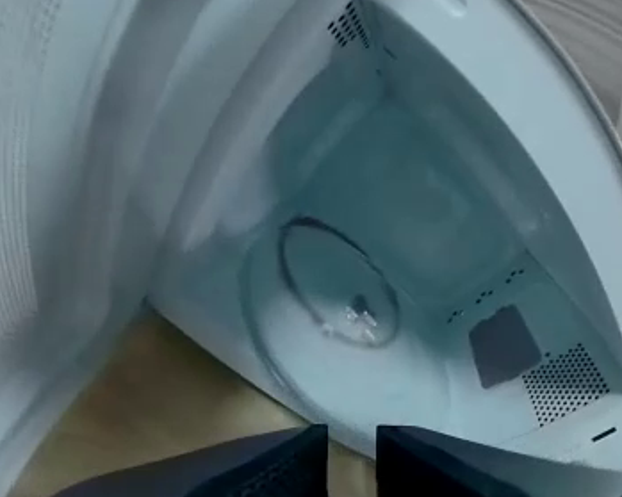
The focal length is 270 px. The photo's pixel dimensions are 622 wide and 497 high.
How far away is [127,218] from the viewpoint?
0.10m

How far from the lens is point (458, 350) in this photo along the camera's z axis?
286 millimetres

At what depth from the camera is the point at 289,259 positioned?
0.27 meters

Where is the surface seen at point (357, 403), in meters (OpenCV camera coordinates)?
(0.034, 0.122, 0.187)

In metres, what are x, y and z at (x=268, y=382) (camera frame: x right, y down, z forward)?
(-0.032, 0.092, 0.175)

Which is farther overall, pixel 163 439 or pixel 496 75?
pixel 163 439

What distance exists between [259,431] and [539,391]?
24.0 centimetres

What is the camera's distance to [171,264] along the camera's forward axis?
5.96 inches

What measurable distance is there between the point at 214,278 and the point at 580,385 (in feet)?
0.98

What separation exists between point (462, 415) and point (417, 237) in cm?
23.5

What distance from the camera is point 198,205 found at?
0.426 ft

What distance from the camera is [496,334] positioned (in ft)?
0.84

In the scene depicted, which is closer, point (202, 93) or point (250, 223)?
point (202, 93)

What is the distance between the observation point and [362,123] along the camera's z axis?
1.013ft

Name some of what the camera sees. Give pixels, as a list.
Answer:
- round ring (337, 291)

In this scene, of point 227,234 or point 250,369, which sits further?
point 227,234

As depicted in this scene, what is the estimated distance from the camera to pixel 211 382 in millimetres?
179

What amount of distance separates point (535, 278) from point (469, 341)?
11.5cm
